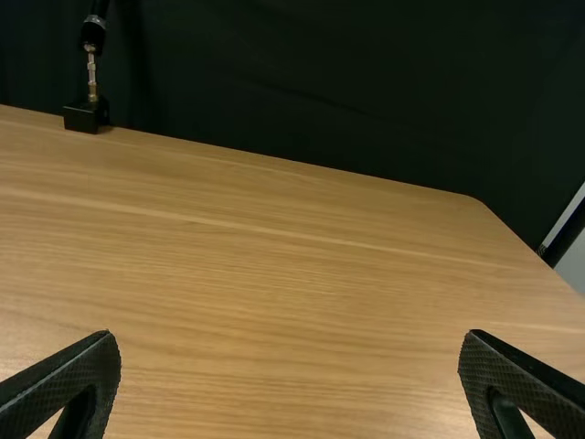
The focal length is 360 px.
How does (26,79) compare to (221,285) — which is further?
(26,79)

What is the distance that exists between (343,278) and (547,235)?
0.747 metres

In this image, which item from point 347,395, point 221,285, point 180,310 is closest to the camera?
point 347,395

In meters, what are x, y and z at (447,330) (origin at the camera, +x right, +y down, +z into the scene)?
(0.158, 0.107, 0.346)

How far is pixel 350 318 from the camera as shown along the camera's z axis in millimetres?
330

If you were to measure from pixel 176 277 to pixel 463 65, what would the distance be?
0.607 metres

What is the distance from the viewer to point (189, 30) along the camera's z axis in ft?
1.966

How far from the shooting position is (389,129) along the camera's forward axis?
680 millimetres

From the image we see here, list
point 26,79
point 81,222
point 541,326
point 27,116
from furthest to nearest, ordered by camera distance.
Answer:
point 26,79
point 27,116
point 541,326
point 81,222

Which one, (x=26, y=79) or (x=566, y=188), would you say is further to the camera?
(x=566, y=188)

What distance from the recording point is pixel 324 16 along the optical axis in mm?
587

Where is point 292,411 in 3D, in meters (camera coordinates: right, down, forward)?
(0.004, 0.131, 0.242)

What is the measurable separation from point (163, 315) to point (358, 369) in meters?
0.163

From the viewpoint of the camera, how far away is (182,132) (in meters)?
0.686

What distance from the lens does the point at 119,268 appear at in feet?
1.039

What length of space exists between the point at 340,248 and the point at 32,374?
37.4cm

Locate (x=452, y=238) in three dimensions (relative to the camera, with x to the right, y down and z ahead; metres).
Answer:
(0.243, 0.025, 0.516)

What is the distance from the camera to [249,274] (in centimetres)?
35.0

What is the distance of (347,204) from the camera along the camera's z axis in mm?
528

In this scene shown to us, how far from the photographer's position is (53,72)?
0.621 metres

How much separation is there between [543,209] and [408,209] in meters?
0.420

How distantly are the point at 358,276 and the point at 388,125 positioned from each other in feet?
1.296

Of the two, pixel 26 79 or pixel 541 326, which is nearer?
pixel 541 326
